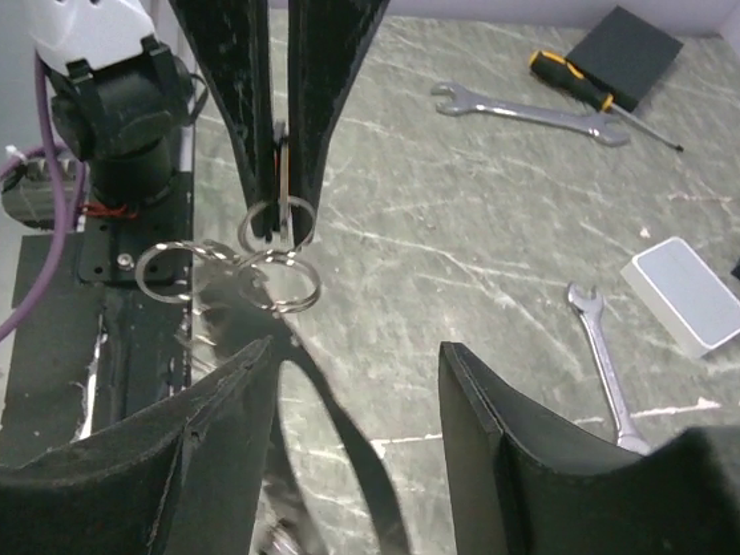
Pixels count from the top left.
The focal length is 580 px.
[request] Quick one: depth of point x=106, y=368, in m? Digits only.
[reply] 0.414
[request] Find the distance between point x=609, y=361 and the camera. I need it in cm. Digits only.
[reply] 48.5
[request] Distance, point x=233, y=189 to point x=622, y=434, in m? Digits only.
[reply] 0.388
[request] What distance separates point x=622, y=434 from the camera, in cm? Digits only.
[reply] 45.0
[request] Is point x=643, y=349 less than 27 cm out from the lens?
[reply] no
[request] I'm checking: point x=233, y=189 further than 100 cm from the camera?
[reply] no
